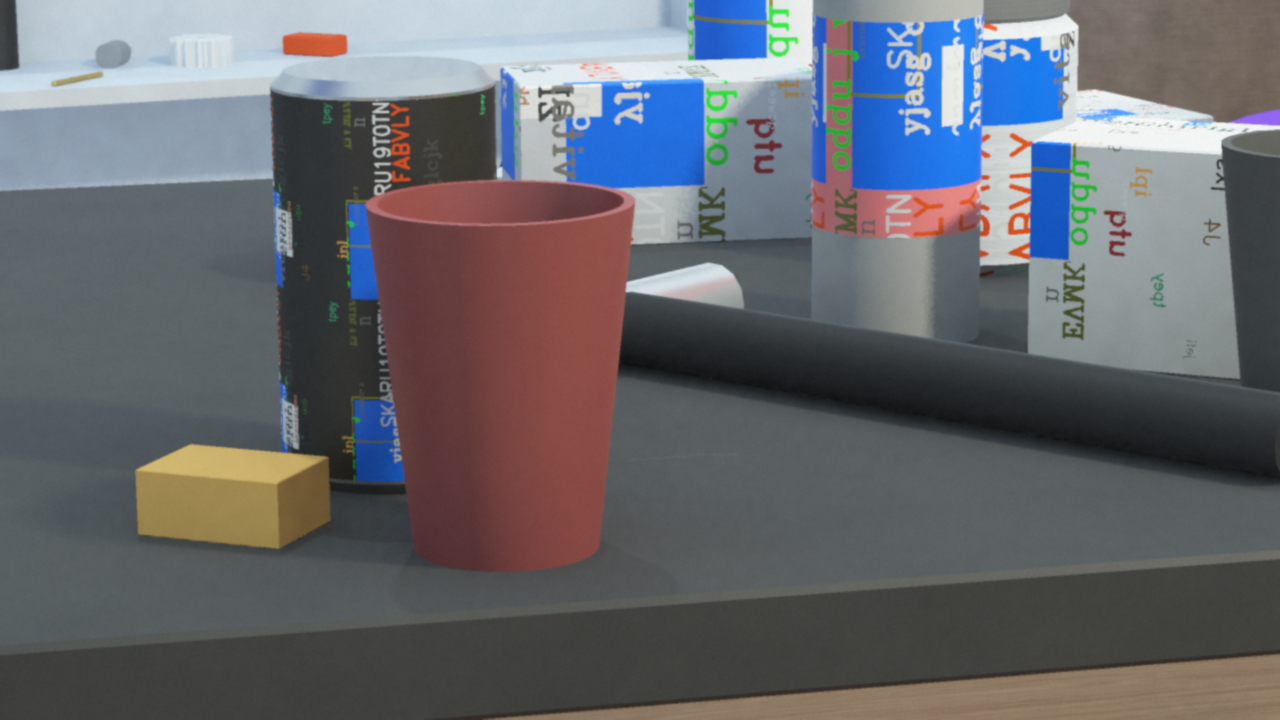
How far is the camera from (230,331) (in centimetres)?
119.8

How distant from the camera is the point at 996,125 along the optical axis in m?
1.266

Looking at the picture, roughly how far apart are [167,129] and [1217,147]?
6.100ft

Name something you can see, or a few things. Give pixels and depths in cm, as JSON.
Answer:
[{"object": "box", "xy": [672, 142], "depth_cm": 135.0}]

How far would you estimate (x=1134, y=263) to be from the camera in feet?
3.648

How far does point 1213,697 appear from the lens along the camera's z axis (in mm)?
2745

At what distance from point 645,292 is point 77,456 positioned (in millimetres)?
219

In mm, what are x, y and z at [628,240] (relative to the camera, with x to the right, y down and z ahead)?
(-3, -32, 887)

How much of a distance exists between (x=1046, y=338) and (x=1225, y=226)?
75 millimetres

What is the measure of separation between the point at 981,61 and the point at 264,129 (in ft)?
5.875

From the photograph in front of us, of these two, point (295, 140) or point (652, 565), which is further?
point (295, 140)

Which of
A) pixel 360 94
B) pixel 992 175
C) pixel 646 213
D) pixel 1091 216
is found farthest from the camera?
pixel 646 213

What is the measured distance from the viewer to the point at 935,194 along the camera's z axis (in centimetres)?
114.7

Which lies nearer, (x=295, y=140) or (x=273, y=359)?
(x=295, y=140)

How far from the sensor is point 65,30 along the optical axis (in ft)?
9.205

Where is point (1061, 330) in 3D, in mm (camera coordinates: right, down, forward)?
(144, -10, 1128)

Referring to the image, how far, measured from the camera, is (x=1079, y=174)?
1114 millimetres

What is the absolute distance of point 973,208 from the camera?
1161 mm
